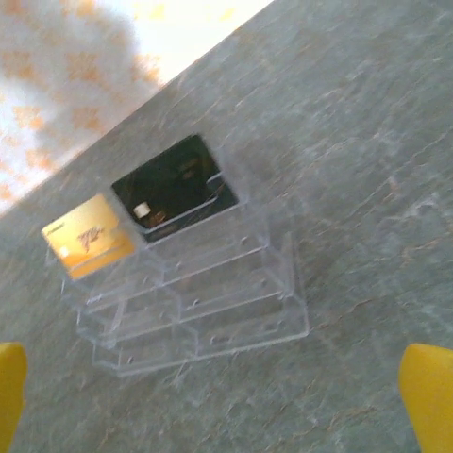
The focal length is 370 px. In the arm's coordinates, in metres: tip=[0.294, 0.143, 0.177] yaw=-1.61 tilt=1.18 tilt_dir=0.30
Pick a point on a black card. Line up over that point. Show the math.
Black card: pixel (178, 189)
Where the gripper would land: (405, 422)
Gap right in the picture ≈ -0.085 m
Gap up in the picture ≈ 0.144 m
Picture right, in the arm's axes = (cos(yaw), sin(yaw)) = (cos(-1.61), sin(-1.61)) = (-0.039, -0.999)
Picture up, in the arm's axes = (-sin(yaw), cos(yaw)) = (0.999, -0.039)
Move = gap right × picture right + gap up × picture up = -0.085 × (-0.039, -0.999) + 0.144 × (0.999, -0.039) = (0.147, 0.079) m
New position = tip + move = (0.294, 0.143) + (0.147, 0.079) = (0.441, 0.222) m
Distance to move = √(0.147² + 0.079²) = 0.167 m
Lined up before moving (within 0.02 m)? 0.167 ≥ 0.02, so no
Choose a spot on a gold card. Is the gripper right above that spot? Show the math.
Gold card: pixel (84, 240)
Where the gripper would land: (405, 422)
Gap right in the picture ≈ -0.197 m
Gap up in the picture ≈ 0.145 m
Picture right, in the arm's axes = (cos(yaw), sin(yaw)) = (cos(-1.61), sin(-1.61)) = (-0.039, -0.999)
Picture up, in the arm's axes = (-sin(yaw), cos(yaw)) = (0.999, -0.039)
Move = gap right × picture right + gap up × picture up = -0.197 × (-0.039, -0.999) + 0.145 × (0.999, -0.039) = (0.153, 0.191) m
New position = tip + move = (0.294, 0.143) + (0.153, 0.191) = (0.447, 0.334) m
Distance to move = √(0.153² + 0.191²) = 0.245 m
Lined up (within 0.02 m)? 0.245 ≥ 0.02, so no
